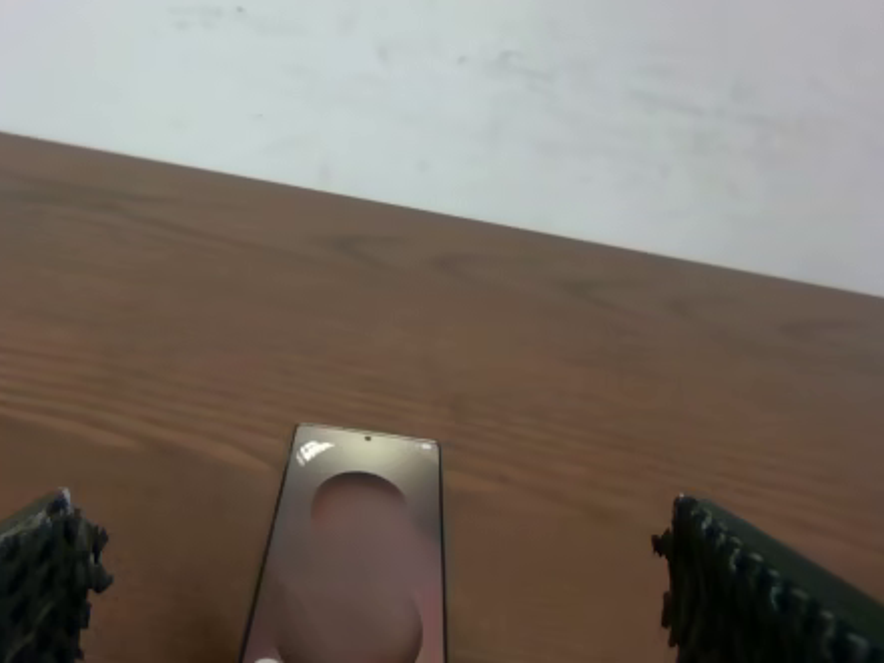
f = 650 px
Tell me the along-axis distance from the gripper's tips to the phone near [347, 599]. 0.12 metres
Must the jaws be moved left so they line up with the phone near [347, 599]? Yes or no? yes
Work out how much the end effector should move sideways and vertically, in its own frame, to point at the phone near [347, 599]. left 0.02 metres and down 0.16 metres
